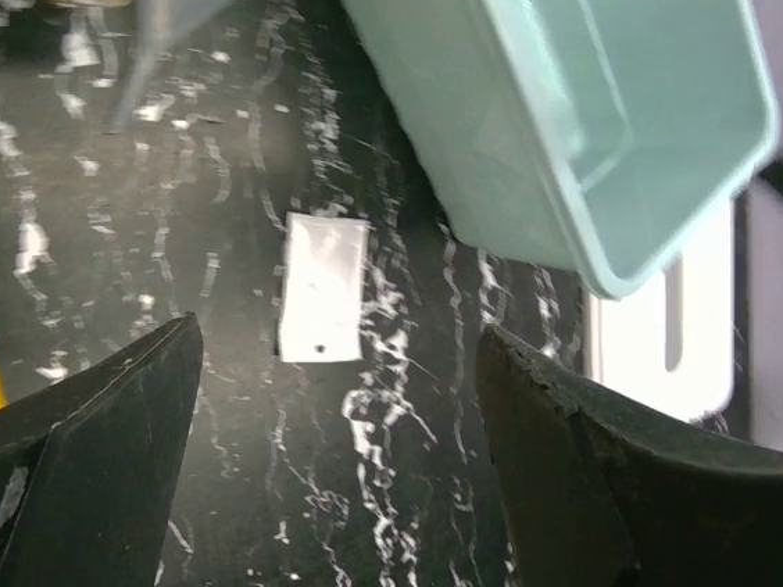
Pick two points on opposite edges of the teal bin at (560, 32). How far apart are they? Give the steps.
Real size ~ 26.1 cm
Edge pixels: (397, 110), (775, 110)
Size in the image = 775 - 397 = 378 px
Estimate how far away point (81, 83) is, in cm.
32.6
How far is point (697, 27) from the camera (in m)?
0.417
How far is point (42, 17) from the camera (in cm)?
31.4
